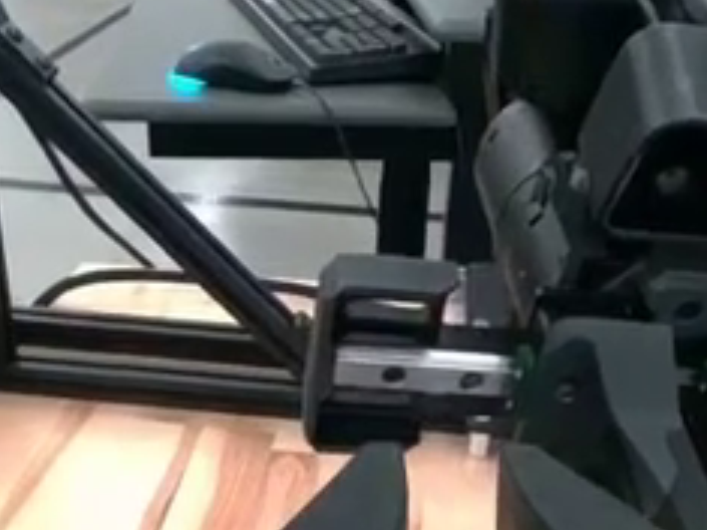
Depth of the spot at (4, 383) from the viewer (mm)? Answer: I'd estimate 603 millimeters.
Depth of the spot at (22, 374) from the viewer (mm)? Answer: I'd estimate 601 millimeters.
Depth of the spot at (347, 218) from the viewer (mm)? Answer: I'd estimate 2878 millimeters.
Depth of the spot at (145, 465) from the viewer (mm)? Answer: I'd estimate 545 millimeters.
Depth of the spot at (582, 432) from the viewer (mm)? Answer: I'd estimate 239 millimeters.
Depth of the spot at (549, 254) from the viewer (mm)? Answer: I'd estimate 263 millimeters.
